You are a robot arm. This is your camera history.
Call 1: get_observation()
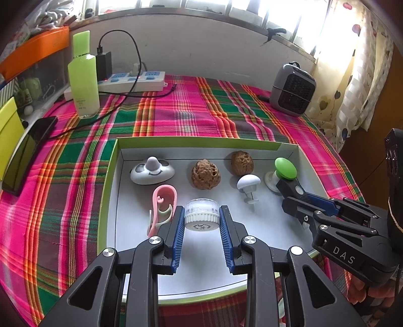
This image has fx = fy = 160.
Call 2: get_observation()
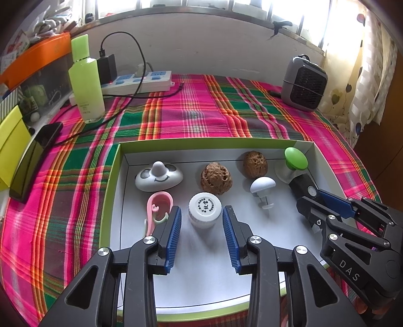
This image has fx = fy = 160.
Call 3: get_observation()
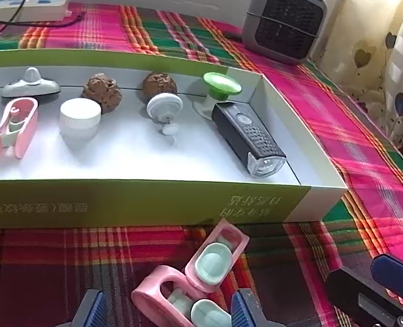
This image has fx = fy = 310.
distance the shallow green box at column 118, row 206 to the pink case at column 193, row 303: 0.058m
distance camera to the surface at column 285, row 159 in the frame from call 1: 0.174m
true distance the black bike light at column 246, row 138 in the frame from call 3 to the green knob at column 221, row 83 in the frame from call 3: 0.061m
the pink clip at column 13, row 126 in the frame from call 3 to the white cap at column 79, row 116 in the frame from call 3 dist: 0.043m
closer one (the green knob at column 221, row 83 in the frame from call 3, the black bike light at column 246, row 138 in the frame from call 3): The black bike light
